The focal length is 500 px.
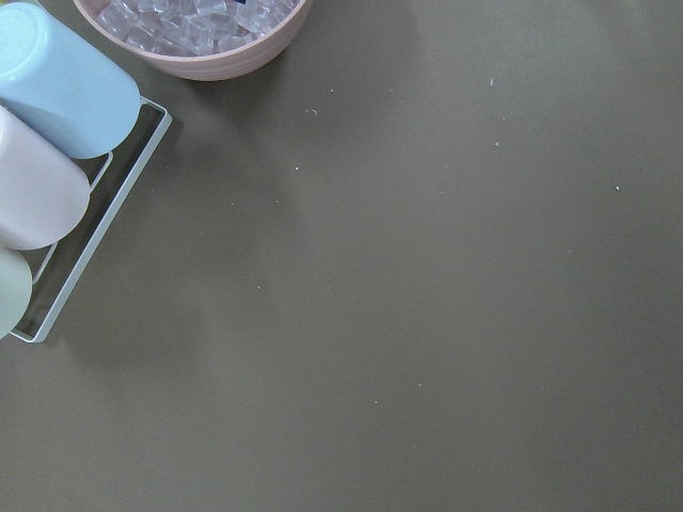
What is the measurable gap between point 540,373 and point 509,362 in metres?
0.03

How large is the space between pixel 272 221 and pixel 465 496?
0.910 ft

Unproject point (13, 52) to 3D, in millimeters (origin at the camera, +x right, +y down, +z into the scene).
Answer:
(-189, -119, 284)

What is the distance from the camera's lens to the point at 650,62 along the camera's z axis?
1.482ft

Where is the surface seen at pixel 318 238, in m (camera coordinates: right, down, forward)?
(-0.020, -0.018, 0.430)

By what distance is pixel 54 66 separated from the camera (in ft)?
0.96

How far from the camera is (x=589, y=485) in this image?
40.2 centimetres

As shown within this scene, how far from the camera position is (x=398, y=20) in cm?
45.6

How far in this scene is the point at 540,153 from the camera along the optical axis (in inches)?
17.34

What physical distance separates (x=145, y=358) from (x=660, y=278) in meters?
0.44

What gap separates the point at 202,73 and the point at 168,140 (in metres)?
0.10

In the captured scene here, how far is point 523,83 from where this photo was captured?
17.66 inches

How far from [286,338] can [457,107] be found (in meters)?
0.25

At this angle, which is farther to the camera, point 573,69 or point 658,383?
point 573,69

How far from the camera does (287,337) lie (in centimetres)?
41.7

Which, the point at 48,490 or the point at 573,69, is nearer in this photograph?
the point at 48,490

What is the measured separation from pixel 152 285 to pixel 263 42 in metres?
0.22

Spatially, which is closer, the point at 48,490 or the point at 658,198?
the point at 48,490

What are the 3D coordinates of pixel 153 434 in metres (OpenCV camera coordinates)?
(-0.154, 0.144, 0.405)

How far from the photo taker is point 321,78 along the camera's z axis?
44.9cm

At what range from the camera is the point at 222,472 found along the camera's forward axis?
1.316 ft
